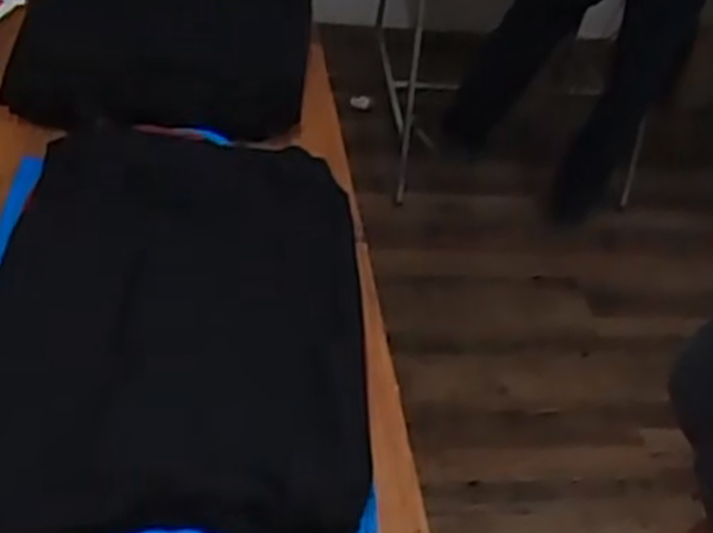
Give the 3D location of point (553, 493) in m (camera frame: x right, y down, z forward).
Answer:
(0.378, 0.434, 1.867)

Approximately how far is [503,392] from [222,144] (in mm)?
1097

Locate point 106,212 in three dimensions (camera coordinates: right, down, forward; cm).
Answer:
(-26.4, -5.7, 103.1)

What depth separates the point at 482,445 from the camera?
6.265 ft

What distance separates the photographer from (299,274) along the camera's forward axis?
103.0 cm

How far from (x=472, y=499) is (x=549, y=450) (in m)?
0.223

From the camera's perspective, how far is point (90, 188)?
105.0cm

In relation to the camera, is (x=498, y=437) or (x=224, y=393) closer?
(x=224, y=393)

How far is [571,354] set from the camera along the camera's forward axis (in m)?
2.135

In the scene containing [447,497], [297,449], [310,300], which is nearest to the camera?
[297,449]

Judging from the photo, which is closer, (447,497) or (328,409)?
(328,409)

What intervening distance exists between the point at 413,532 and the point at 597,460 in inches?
47.41

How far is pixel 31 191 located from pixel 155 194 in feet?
0.439

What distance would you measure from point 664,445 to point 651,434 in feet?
0.110

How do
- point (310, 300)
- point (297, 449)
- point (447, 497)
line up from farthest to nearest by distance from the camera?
point (447, 497) > point (310, 300) > point (297, 449)

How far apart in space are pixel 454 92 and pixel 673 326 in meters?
0.840

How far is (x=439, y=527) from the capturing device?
1.758 m

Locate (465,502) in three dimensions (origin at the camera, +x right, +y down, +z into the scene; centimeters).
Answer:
(20.3, 43.8, 180.8)

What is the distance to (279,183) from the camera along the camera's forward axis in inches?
42.55

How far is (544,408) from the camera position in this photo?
2017 millimetres

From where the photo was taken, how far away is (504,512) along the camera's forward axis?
5.954 ft

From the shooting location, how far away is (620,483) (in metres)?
1.904

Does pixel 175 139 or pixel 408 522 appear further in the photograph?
pixel 175 139
